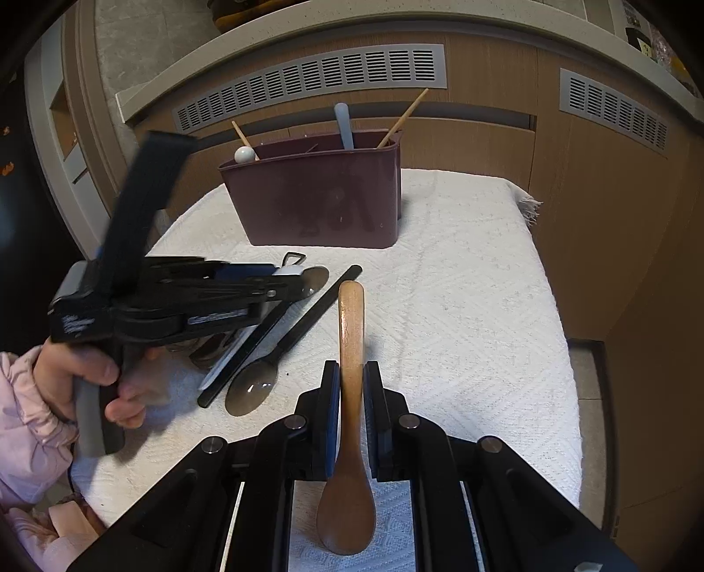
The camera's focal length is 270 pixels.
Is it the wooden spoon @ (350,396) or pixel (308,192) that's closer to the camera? wooden spoon @ (350,396)
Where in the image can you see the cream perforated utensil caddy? Cream perforated utensil caddy not visible
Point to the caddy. (317,203)
